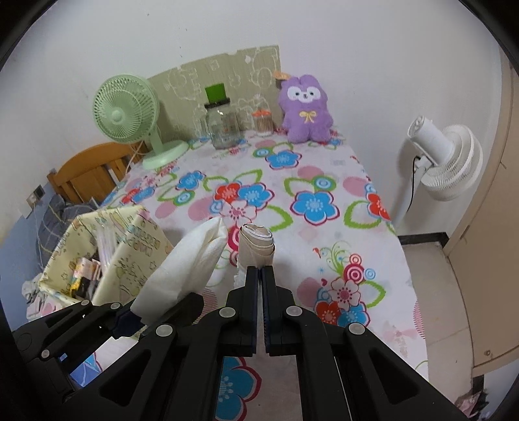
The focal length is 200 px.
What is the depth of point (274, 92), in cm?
52.9
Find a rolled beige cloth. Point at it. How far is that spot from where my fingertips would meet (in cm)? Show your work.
Where the fingertips would meet: at (259, 276), depth ≈ 12.9 cm
Rolled beige cloth: at (256, 244), depth ≈ 12.3 cm
Forward = object depth - fingertip depth = 12.3 - 12.9 = -0.6 cm
Right of the fingertips ≈ -0.2 cm
Down from the fingertips ≈ -2.2 cm
Total distance = √(forward² + right² + down²) = √((-0.6)² + (-0.2)² + (-2.2)²) = 2.3 cm
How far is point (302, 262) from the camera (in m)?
0.25
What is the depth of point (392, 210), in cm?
80.2
